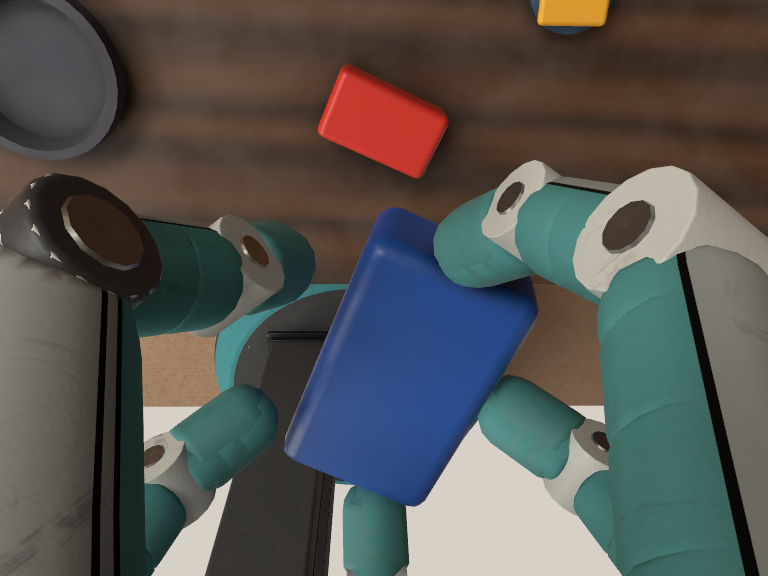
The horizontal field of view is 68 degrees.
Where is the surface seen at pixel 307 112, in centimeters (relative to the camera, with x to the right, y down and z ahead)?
(-4.9, -11.3, 36.5)

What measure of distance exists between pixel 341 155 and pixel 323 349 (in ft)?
0.858

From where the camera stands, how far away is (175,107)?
36.2 cm

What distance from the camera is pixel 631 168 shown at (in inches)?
15.21

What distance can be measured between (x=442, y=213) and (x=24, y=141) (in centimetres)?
27.6

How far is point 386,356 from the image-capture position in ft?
0.440

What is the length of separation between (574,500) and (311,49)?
1.007 ft

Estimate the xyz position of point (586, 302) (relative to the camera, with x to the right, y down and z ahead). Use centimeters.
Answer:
(49.0, 3.5, 136.7)

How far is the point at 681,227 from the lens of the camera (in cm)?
6.0

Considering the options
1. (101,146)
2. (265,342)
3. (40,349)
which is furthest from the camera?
(265,342)

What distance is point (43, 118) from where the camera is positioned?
14.23 inches

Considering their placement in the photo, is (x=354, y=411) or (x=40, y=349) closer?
(x=40, y=349)

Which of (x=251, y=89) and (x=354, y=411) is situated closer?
(x=354, y=411)

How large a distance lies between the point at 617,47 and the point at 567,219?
12.82 inches

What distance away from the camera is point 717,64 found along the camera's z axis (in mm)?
355

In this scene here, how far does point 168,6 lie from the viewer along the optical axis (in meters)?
0.335

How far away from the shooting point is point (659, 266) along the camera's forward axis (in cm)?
6.0

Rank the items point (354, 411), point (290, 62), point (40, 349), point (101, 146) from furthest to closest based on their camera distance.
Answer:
1. point (101, 146)
2. point (290, 62)
3. point (354, 411)
4. point (40, 349)

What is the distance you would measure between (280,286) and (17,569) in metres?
0.064

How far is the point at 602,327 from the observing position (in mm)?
65

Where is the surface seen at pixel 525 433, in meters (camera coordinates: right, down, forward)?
(0.033, 0.034, 0.132)

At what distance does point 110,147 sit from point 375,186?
0.177 meters
